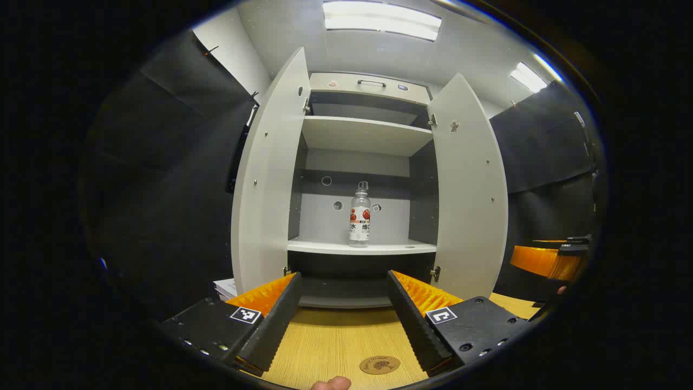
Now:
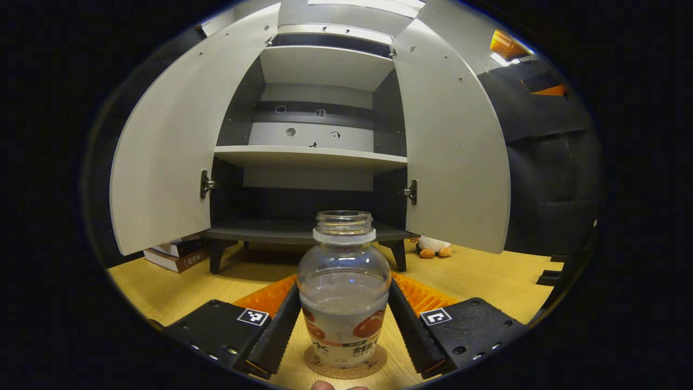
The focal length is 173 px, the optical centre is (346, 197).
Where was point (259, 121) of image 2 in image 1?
[307, 193]
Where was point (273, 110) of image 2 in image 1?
[319, 181]
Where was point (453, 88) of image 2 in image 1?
[483, 204]
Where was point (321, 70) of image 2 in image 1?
[362, 141]
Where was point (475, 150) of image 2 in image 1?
[481, 264]
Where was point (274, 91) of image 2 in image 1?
[317, 158]
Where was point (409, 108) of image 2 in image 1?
[444, 200]
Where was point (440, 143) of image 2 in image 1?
[461, 247]
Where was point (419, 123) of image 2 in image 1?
[450, 221]
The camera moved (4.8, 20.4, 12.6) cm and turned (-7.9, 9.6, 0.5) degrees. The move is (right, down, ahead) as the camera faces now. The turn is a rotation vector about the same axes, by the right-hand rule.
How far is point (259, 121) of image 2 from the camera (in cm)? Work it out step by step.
In image 1: (307, 193)
Lens distortion: too large to triangulate
Depth by eye ~ 53.1 cm
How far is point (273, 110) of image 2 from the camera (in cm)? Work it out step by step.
In image 1: (319, 181)
Lens distortion: too large to triangulate
Depth by eye ~ 53.7 cm
